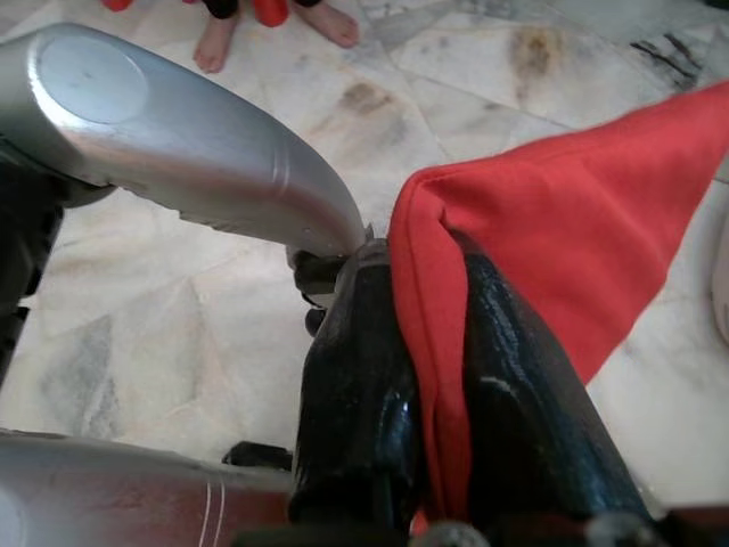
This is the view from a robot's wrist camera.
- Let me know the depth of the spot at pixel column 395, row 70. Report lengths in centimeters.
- about 102.5 cm
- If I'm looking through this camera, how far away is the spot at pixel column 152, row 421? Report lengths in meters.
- about 0.816 m
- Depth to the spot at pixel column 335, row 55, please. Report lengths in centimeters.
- about 106.1 cm
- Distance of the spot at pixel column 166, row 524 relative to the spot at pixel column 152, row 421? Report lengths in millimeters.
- about 639 mm
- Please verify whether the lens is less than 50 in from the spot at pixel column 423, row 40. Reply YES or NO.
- YES
